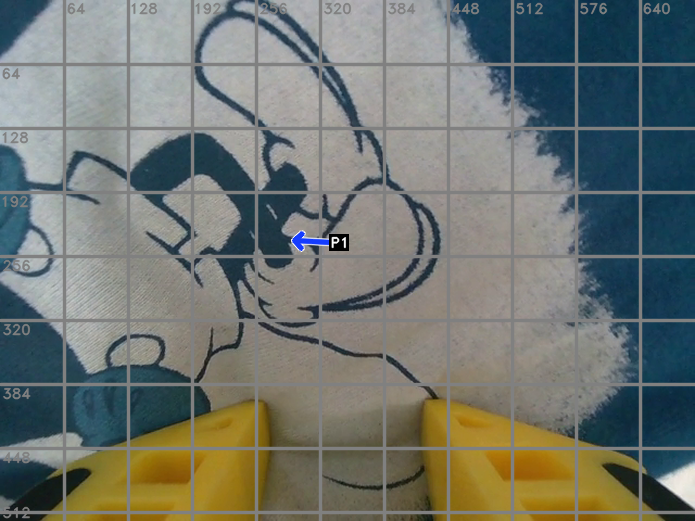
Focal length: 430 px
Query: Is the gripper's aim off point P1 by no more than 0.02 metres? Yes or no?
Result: No.
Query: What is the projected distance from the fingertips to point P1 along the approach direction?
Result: 0.005 metres.
